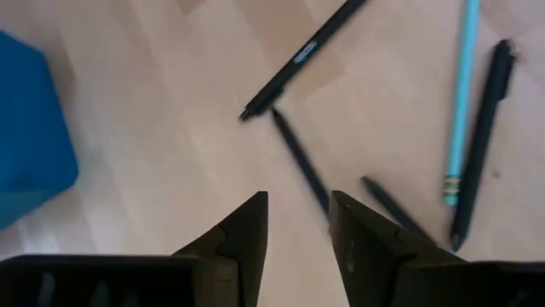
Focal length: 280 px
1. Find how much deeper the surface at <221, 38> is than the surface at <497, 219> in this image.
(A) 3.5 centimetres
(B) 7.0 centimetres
(B)
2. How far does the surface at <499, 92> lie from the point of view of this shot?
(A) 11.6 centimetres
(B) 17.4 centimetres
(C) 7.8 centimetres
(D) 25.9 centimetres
(B)
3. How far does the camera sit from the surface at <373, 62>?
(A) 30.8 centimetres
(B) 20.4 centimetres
(B)
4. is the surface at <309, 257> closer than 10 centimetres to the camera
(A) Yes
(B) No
(B)
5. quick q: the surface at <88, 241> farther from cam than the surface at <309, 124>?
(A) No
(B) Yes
(B)
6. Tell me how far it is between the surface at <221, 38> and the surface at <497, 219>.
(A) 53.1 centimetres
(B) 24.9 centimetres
(B)
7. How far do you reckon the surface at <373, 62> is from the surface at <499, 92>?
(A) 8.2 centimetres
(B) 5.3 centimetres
(A)
